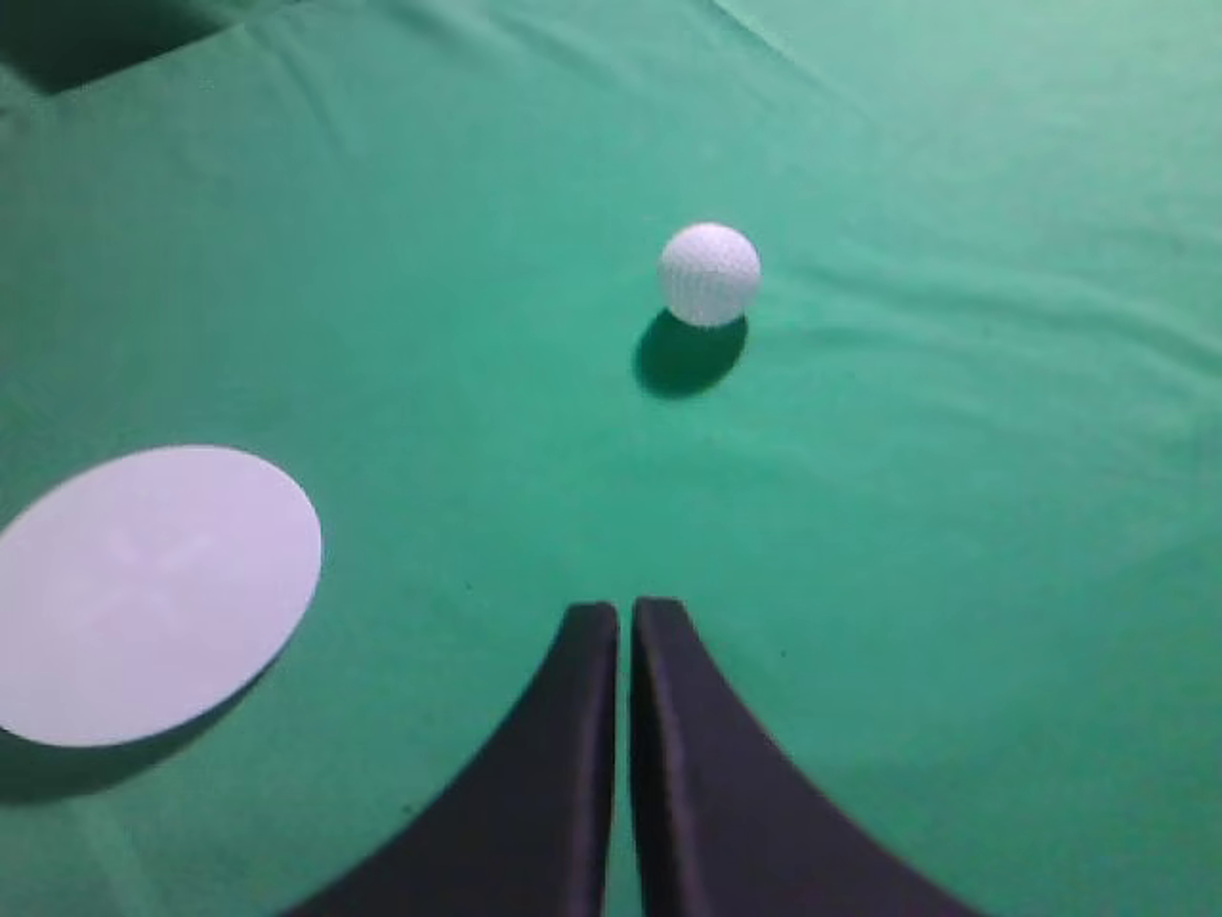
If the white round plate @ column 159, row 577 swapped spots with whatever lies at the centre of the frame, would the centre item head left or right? Left
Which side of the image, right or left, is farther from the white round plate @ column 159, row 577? Right
